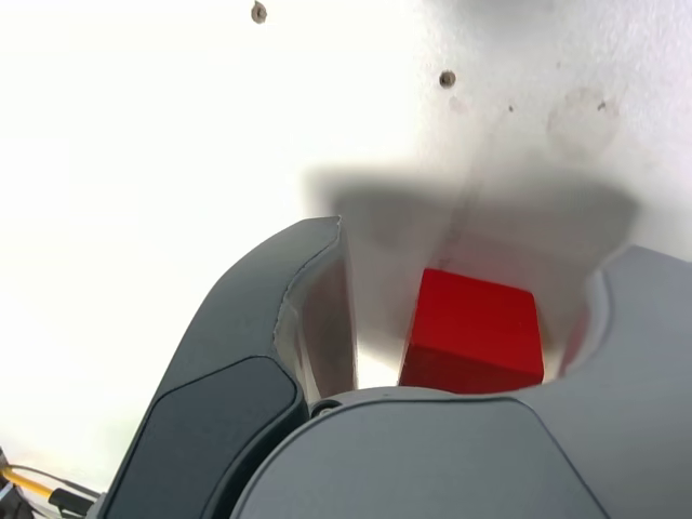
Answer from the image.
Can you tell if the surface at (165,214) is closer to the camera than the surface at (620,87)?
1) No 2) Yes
1
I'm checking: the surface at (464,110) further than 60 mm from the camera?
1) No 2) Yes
2
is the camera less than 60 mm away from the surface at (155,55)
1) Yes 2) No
2
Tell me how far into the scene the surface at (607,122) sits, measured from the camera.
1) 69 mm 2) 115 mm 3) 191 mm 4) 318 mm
2
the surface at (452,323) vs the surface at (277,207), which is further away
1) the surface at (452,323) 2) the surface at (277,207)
2
